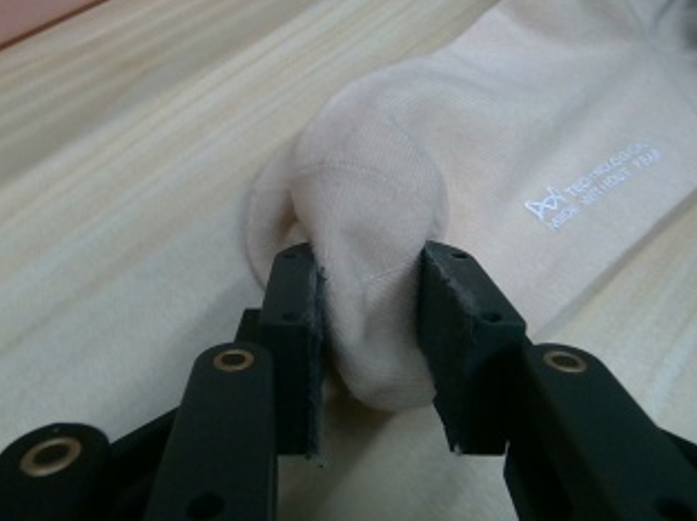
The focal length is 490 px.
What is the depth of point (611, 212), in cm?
12.0
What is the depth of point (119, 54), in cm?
14.3
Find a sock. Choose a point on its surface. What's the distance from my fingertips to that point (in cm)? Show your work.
Where the fingertips would meet: pixel (368, 285), depth ≈ 11.4 cm
Sock: pixel (519, 148), depth ≈ 12.5 cm
Ahead = object depth - fingertip depth = 12.5 - 11.4 = 1.1 cm
Right of the fingertips ≈ 4.0 cm
Down from the fingertips ≈ -3.5 cm
Straight-line distance = sqrt(ahead^2 + right^2 + down^2) = sqrt(1.1^2 + 4.0^2 + (-3.5)^2) = 5.4 cm
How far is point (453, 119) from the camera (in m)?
0.128
